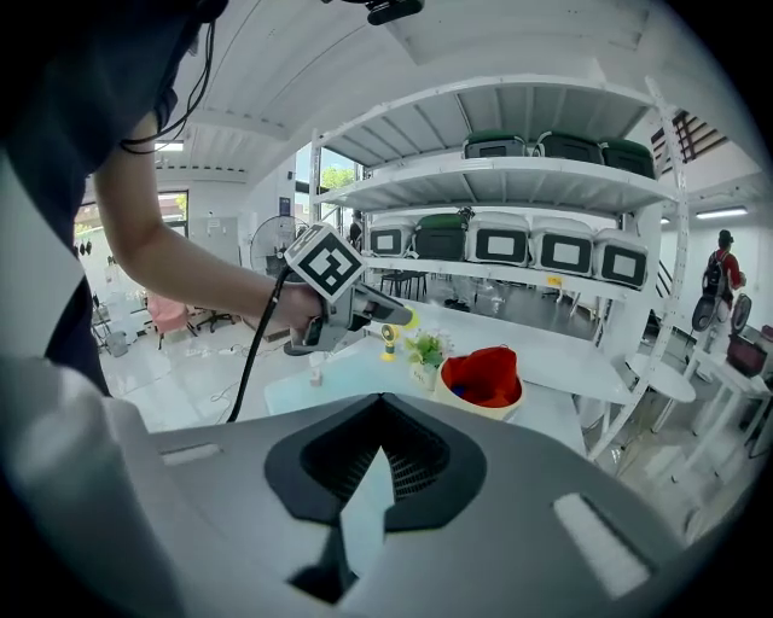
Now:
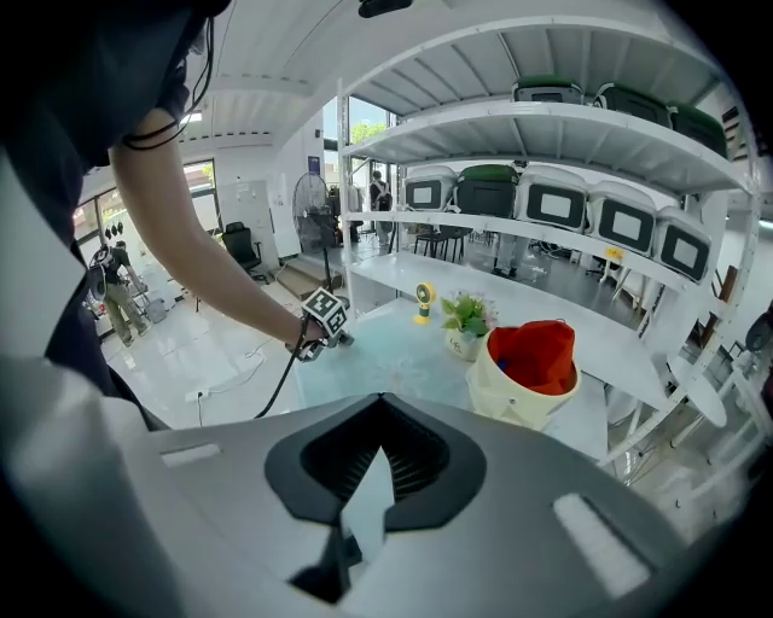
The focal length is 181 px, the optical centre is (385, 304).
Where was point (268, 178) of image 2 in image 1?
[240, 215]
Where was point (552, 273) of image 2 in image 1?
[510, 301]
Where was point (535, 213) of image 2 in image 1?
[483, 254]
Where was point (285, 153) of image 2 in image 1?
[258, 193]
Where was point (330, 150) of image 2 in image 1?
[301, 192]
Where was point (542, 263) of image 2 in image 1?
[501, 293]
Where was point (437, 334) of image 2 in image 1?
[403, 368]
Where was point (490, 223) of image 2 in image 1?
[444, 267]
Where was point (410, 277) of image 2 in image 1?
hidden
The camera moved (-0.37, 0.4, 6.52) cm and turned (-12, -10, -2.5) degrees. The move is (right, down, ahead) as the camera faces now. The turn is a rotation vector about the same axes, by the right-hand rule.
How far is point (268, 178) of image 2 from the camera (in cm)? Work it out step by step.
In image 1: (240, 215)
Lens distortion: too large to triangulate
Depth ≈ 283.7 cm
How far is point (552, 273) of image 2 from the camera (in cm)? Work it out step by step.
In image 1: (510, 301)
Lens distortion: too large to triangulate
Depth ≈ 256.7 cm
